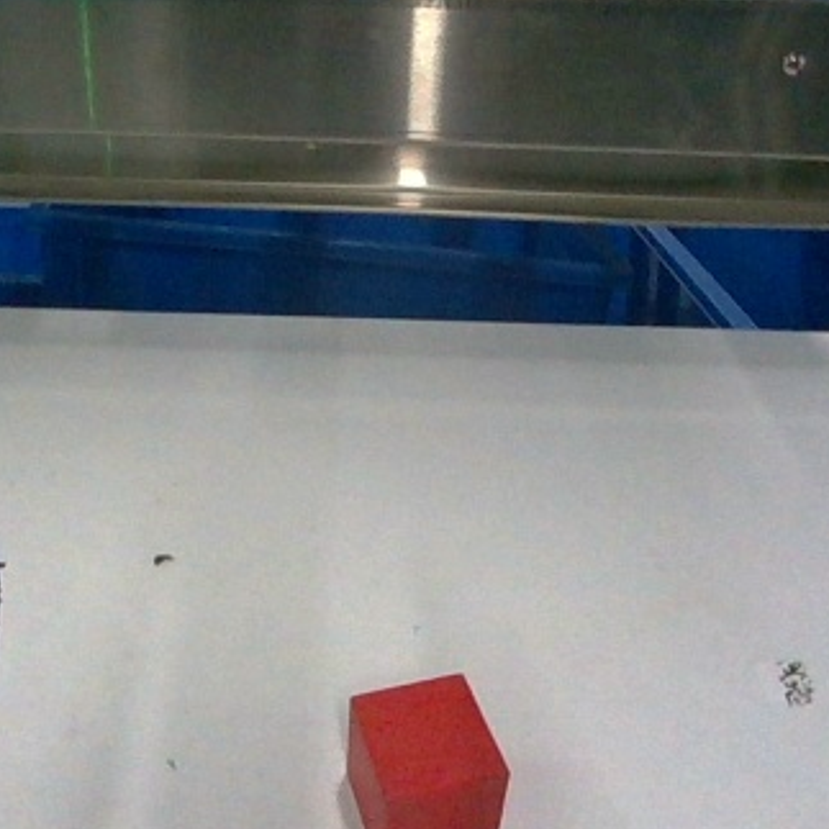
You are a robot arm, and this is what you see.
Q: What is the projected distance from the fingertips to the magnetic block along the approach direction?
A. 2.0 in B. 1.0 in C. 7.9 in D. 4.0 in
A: D
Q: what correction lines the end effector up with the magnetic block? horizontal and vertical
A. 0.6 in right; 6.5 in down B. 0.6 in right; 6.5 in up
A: A
